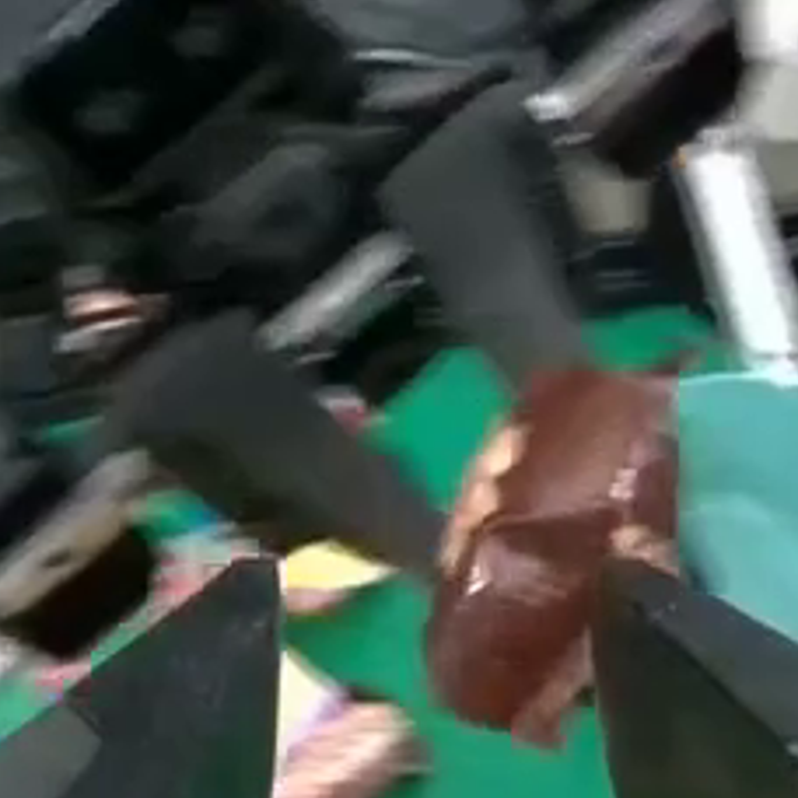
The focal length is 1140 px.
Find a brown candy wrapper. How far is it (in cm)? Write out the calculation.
Location: (561, 505)
Endpoints: (525, 738), (595, 374)
Apparent size = √((595 − 525)² + (738 − 374)²) = 371 px
Real size ≈ 4.3 cm
Depth = focal length × real size / apparent size = 1140 × 4.3 / 371 = 13.2 cm
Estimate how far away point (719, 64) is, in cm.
21.9
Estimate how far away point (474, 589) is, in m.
0.121
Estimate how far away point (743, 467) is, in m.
0.462
